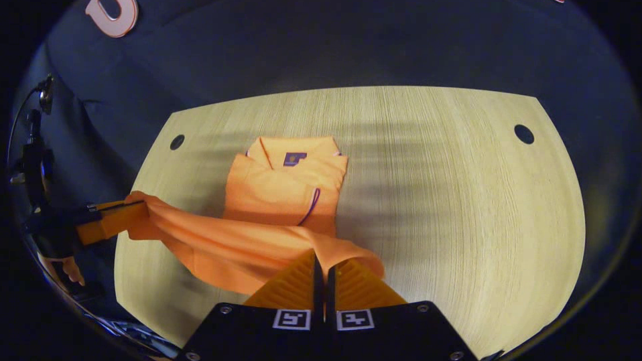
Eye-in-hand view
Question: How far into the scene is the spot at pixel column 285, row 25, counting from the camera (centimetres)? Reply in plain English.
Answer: The depth of the spot at pixel column 285, row 25 is 28.0 centimetres.

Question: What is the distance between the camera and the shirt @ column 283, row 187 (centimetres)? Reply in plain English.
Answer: The distance between the lens and the shirt @ column 283, row 187 is 34.9 centimetres.

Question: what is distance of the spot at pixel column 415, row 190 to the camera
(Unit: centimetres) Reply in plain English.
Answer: The distance between the lens and the spot at pixel column 415, row 190 is 31.1 centimetres.

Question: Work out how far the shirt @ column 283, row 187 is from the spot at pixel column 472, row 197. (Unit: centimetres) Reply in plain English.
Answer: The distance of the shirt @ column 283, row 187 from the spot at pixel column 472, row 197 is about 30.9 centimetres.

